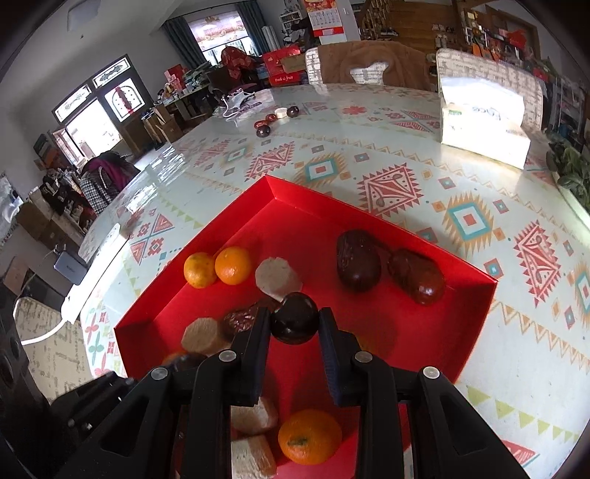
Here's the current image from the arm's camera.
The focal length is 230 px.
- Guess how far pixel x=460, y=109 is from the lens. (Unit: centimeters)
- About 18.5 cm.
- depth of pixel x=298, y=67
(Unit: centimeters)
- Pixel x=298, y=67 sits about 189.7 cm away.
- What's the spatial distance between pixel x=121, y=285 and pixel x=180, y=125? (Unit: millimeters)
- About 4354 mm.
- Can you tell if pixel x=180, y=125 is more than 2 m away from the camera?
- Yes.
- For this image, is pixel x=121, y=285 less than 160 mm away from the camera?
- No.
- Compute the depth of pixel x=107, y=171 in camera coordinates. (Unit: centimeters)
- About 80.7 cm from the camera.
